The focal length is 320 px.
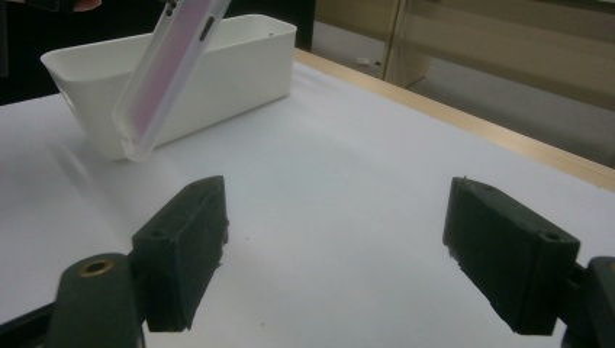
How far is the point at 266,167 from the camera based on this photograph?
1.113ft

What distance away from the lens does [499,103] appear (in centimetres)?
190.2

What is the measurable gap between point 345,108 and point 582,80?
1.35 m

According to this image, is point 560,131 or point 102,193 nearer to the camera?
point 102,193

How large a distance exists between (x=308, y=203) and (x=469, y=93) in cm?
205.8

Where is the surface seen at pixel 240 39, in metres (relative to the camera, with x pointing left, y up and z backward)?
(0.098, 0.196, -0.460)

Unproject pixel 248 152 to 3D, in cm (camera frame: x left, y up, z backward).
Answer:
(6.6, 2.3, -35.6)

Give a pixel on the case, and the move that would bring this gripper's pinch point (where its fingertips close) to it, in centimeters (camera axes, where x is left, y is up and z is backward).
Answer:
[170,68], offset (9.9, 7.6, -9.5)

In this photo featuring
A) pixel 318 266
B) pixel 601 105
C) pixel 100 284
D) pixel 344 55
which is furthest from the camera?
pixel 344 55

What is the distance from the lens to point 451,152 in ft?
1.23

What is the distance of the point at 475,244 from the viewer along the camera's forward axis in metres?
0.08

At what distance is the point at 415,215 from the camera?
29.8cm

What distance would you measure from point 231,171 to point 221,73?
117 mm

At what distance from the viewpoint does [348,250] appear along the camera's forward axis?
0.27m

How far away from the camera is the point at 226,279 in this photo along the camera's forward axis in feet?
0.79

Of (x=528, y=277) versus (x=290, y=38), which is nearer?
(x=528, y=277)

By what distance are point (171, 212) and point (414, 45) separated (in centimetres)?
178.4

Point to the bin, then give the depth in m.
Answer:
(240, 50), 0.361 m

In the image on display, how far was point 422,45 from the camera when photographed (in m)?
1.59
